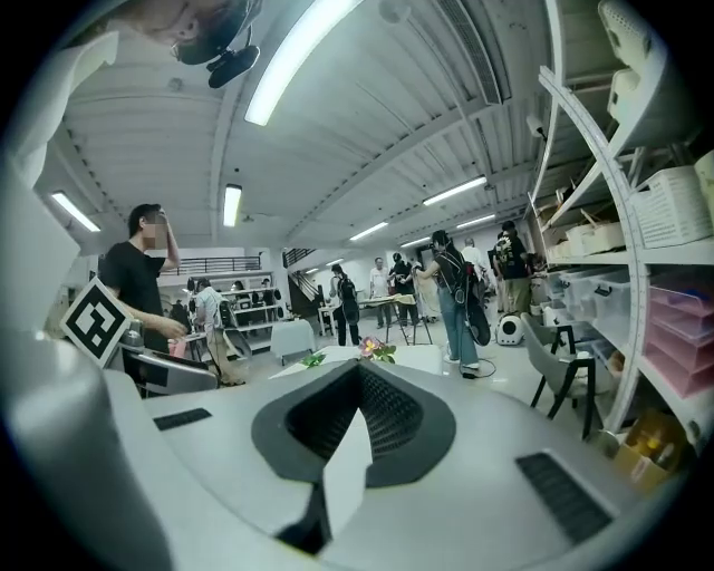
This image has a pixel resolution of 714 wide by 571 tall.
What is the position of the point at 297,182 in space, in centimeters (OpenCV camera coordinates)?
(-102.5, -156.2, 242.1)

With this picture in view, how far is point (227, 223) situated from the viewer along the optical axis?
2.384m

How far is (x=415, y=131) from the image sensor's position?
1.661 meters

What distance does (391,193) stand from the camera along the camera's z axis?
326.0cm

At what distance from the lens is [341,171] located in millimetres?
2366

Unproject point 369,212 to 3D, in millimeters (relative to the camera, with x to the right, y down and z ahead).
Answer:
(225, -1644, 4010)

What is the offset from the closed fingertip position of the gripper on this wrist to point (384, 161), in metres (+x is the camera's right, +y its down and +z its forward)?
(0.336, -1.694, 1.958)

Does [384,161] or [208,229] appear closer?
[384,161]

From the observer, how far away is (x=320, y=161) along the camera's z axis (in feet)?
6.772

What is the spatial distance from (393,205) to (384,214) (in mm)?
464

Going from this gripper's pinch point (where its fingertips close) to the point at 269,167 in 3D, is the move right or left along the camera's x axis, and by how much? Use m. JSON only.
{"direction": "left", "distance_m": 1.266}

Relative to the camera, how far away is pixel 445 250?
1.743 meters

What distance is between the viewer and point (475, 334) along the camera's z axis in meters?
1.632

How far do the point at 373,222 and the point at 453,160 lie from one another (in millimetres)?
2738

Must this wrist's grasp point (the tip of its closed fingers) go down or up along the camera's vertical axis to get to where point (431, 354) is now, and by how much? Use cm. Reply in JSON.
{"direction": "down", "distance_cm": 24.3}

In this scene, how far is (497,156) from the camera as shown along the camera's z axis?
207.1cm

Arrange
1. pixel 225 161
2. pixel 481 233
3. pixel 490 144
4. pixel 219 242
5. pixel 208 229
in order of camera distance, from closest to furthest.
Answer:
1. pixel 225 161
2. pixel 490 144
3. pixel 208 229
4. pixel 219 242
5. pixel 481 233

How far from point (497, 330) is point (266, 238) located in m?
5.411

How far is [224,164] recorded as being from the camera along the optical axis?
1.570 m

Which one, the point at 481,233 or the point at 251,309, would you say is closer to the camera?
the point at 251,309

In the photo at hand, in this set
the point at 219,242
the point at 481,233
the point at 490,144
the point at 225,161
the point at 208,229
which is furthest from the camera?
the point at 481,233

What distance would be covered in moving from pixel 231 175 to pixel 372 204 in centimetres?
277.5

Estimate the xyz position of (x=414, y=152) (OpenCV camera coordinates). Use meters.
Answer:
(0.793, -1.871, 2.088)

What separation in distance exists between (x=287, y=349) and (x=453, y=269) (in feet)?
9.187

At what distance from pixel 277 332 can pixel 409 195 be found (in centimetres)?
380.5

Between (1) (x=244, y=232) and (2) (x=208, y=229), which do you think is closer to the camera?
(2) (x=208, y=229)

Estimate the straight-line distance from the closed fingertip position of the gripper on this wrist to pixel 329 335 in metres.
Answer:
4.526
